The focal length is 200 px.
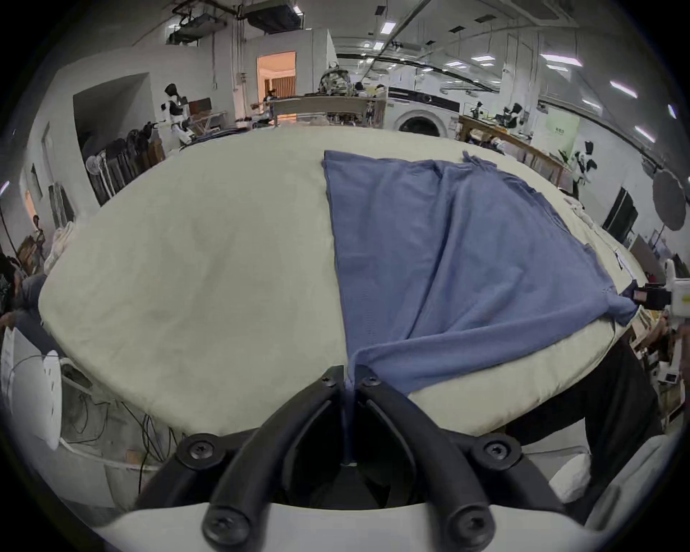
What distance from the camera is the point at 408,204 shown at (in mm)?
261

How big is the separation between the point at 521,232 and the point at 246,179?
1.564ft

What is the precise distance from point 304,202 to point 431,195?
0.196 m

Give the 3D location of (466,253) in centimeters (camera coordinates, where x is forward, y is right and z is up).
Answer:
(20.5, 13.6, 2.6)

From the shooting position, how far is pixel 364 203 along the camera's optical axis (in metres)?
0.252

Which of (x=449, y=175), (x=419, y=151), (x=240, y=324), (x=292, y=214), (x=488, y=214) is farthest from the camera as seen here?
(x=419, y=151)

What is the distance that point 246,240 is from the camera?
194 millimetres

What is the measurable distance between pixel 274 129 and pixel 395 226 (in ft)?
2.716

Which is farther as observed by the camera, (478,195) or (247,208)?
(478,195)

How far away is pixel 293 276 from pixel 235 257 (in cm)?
6.5

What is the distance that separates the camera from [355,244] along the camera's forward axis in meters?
0.196

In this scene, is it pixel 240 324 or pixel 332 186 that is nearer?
pixel 240 324

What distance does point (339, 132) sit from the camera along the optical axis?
655 millimetres

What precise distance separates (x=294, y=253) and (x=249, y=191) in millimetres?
164

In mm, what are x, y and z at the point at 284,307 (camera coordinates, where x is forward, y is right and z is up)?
(149, -46, -24)

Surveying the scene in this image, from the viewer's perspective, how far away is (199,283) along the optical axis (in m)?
0.155

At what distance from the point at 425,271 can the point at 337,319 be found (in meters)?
0.097

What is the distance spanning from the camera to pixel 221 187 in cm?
27.9

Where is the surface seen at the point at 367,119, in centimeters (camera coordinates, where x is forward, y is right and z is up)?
(140.7, 18.3, 133.3)

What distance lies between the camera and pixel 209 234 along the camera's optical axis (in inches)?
7.80

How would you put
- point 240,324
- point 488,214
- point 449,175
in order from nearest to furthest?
point 240,324
point 488,214
point 449,175

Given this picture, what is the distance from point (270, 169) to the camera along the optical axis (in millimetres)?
329

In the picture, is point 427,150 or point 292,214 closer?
point 292,214
